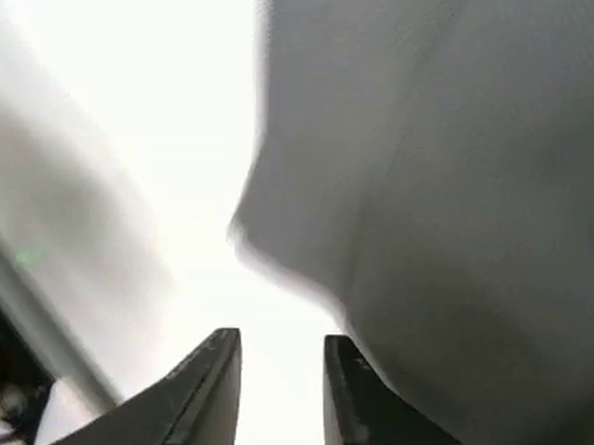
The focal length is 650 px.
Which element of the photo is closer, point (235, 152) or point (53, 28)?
point (235, 152)

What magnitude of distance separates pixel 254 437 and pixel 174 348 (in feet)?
0.19

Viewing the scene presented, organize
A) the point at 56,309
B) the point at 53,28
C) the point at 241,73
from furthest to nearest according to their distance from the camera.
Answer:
the point at 56,309, the point at 53,28, the point at 241,73

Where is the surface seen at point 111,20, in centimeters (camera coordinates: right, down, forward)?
(-7.6, -8.2, 27.2)

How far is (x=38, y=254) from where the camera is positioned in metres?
0.38

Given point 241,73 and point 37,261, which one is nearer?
point 241,73

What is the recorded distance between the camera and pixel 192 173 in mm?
264

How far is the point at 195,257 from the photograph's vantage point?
277 mm

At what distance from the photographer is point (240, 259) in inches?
10.14

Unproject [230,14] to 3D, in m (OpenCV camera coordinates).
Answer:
(-0.023, -0.071, 0.228)

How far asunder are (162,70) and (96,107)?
0.05 m

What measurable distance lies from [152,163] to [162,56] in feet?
0.15

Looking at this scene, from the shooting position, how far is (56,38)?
303 mm

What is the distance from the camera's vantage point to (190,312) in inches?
11.41

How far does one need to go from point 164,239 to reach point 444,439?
0.727 feet

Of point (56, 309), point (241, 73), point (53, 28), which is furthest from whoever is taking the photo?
point (56, 309)

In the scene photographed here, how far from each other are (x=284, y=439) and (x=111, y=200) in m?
0.14

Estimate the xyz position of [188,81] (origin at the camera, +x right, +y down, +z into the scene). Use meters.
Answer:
(-0.041, -0.053, 0.251)

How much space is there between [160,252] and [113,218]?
0.04m

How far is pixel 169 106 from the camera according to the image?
0.26 meters

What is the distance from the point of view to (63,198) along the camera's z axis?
338mm

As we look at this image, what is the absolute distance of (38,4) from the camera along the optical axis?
1.000 feet
